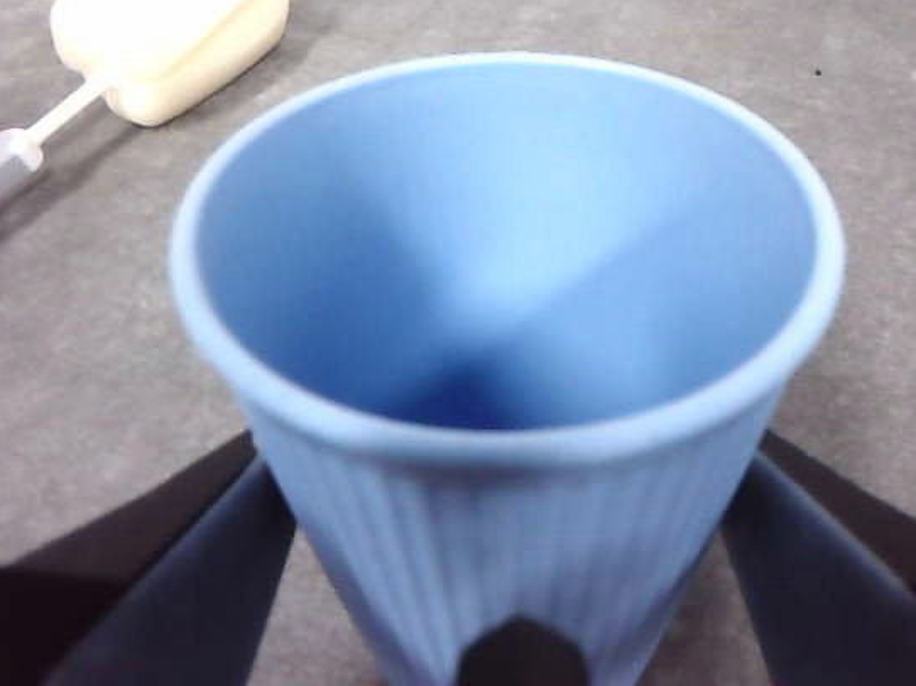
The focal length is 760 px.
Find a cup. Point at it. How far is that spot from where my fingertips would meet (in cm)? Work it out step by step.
Where the fingertips would meet: at (509, 425), depth ~ 13.4 cm
Cup: at (514, 299), depth ~ 13.3 cm
Forward = object depth - fingertip depth = 13.3 - 13.4 = -0.1 cm
Right of the fingertips ~ 0.1 cm
Down from the fingertips ~ -2.2 cm
Total distance = sqrt(forward**2 + right**2 + down**2) = sqrt((-0.1)**2 + 0.1**2 + (-2.2)**2) = 2.2 cm
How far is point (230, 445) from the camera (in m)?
0.111
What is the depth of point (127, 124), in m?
0.291
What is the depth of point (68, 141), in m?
0.286
